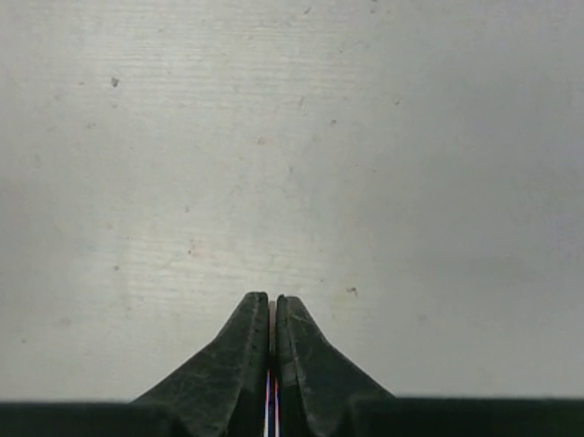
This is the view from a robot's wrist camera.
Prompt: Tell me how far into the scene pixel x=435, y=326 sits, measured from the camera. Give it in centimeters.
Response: 35.0 cm or so.

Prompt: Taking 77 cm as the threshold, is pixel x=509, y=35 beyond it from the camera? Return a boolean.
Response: False

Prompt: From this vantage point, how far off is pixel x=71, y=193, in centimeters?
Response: About 35.1 cm from the camera.

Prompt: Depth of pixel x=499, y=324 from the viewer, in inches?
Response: It's 13.7 in away.

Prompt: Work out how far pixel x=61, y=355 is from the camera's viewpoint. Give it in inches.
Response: The depth is 14.6 in.

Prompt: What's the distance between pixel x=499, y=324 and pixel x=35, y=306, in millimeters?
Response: I get 294 mm.

